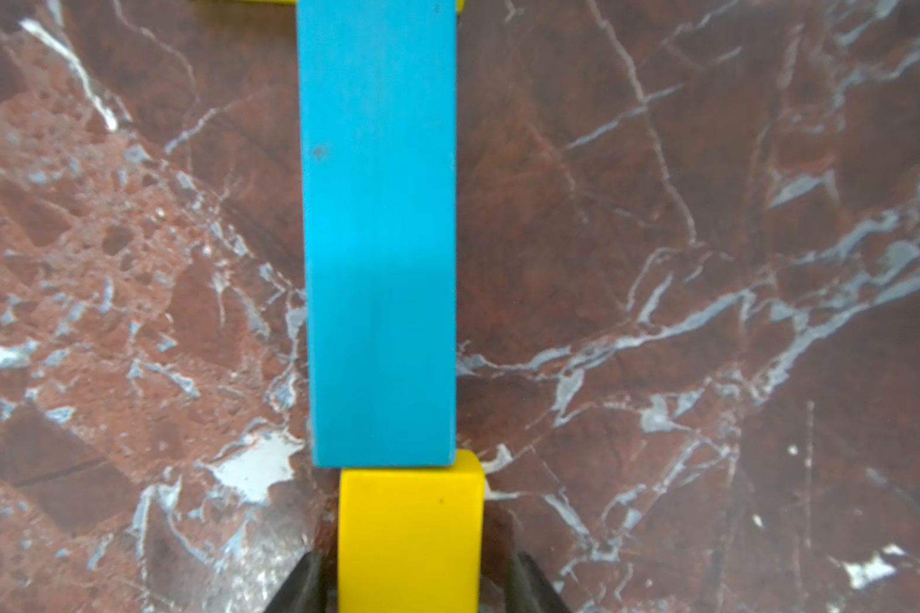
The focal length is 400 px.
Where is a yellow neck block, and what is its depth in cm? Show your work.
Location: (410, 512)
Edges: (337, 571), (480, 571)
Apparent span = 480 - 337 = 143 px
Real span ≈ 3.0 cm
Depth = focal length * real span / apparent span = 400 * 3.0 / 143 = 8.4 cm
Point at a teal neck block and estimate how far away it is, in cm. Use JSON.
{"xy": [379, 232], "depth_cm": 7.6}
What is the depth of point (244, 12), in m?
0.09
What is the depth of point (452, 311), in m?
0.08
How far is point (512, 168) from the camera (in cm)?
9.1
